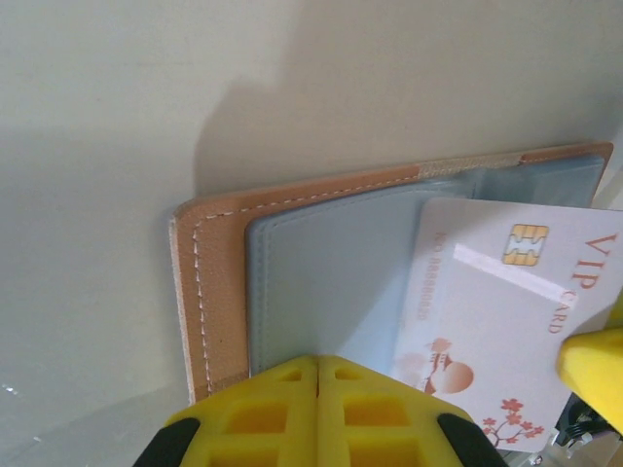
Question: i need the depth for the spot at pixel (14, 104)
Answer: Roughly 4.9 centimetres.

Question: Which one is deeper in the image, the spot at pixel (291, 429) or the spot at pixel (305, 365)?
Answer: The spot at pixel (305, 365).

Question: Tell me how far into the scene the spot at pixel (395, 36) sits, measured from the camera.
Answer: Roughly 7.6 centimetres.

